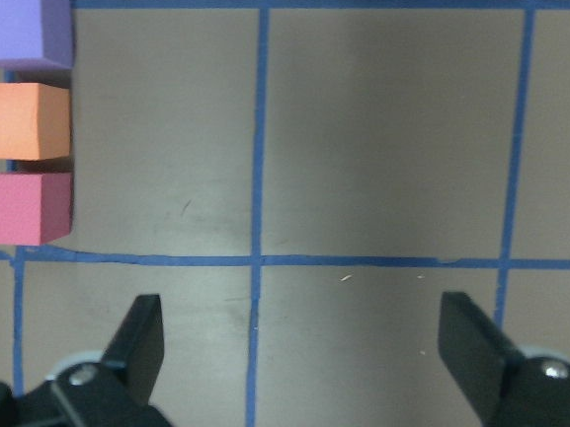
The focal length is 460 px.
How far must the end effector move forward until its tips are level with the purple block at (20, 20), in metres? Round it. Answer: ~0.23m
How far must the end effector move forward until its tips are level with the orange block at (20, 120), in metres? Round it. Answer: ~0.23m
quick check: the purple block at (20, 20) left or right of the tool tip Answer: Left
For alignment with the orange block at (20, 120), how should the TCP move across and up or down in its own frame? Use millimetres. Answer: Left by 220mm, up by 48mm
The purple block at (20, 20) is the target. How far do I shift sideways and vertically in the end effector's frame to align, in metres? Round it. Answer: Left by 0.21m, up by 0.13m
